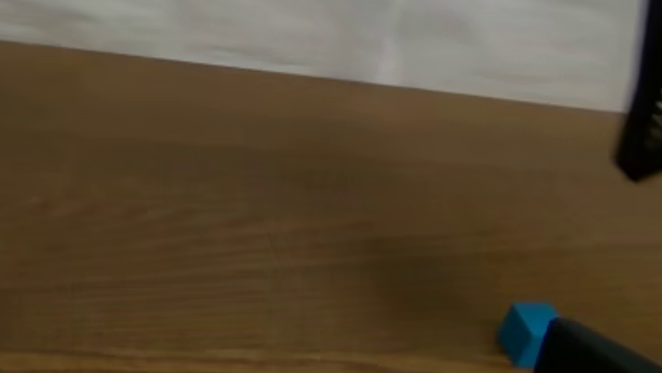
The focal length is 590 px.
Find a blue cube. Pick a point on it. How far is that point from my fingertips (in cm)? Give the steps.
Where the fingertips would meet: at (251, 354), depth ≈ 9.6 cm
Blue cube: at (527, 318), depth ≈ 34.4 cm
Forward = object depth − fingertip depth = 34.4 − 9.6 = 24.8 cm
Right of the fingertips ≈ 16.5 cm
Down from the fingertips ≈ 7.1 cm
Straight-line distance = √(forward² + right² + down²) = √(24.8² + 16.5² + 7.1²) = 30.6 cm
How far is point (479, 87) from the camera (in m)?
0.703
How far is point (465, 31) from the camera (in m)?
0.663
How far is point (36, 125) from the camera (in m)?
0.477
